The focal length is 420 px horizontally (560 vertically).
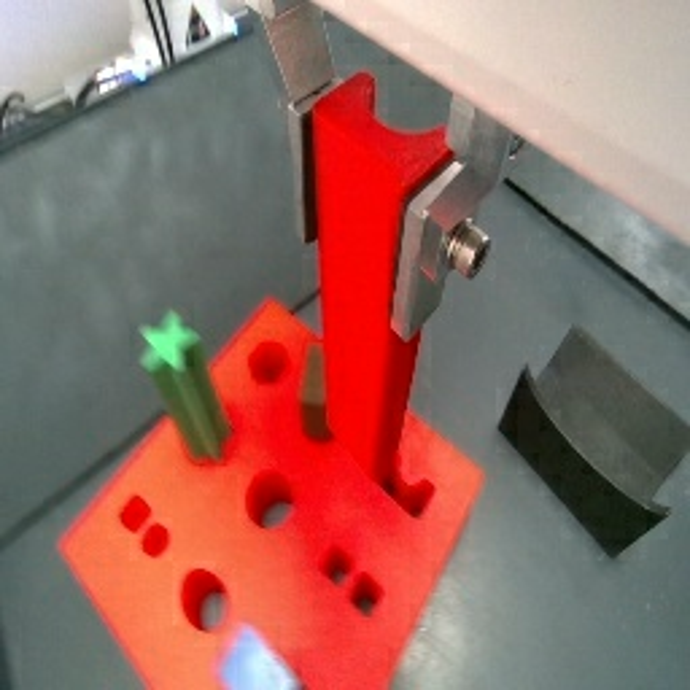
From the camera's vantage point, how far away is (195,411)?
29.3 centimetres

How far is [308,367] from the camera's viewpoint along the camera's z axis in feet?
1.03

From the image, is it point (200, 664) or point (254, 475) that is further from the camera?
point (254, 475)

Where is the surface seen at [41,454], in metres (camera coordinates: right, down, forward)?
(-0.259, 0.070, 0.366)

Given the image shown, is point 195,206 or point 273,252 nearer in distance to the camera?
point 195,206

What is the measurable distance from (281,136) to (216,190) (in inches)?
3.25

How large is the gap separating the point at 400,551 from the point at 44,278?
13.34 inches

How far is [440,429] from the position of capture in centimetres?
39.9

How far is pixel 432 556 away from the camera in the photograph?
0.982 ft

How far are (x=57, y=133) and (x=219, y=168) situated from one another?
136 millimetres

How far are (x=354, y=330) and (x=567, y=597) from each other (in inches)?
11.14

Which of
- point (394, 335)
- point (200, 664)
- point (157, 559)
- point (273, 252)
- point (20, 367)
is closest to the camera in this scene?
point (394, 335)

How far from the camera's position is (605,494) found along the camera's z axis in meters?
0.32

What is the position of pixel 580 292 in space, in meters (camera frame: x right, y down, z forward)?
(0.274, -0.047, 0.471)

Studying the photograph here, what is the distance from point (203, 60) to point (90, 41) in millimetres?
467

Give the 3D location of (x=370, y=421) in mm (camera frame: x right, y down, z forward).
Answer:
(15, 25, 191)

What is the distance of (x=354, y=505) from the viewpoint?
12.49 inches

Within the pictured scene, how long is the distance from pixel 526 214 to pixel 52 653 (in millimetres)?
590

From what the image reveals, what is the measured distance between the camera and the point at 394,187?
0.12 metres

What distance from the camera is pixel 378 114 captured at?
19.31 inches

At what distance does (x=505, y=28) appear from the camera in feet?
0.22

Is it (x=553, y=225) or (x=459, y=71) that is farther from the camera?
(x=553, y=225)

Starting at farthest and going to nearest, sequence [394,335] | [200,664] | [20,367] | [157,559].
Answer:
[20,367], [157,559], [200,664], [394,335]
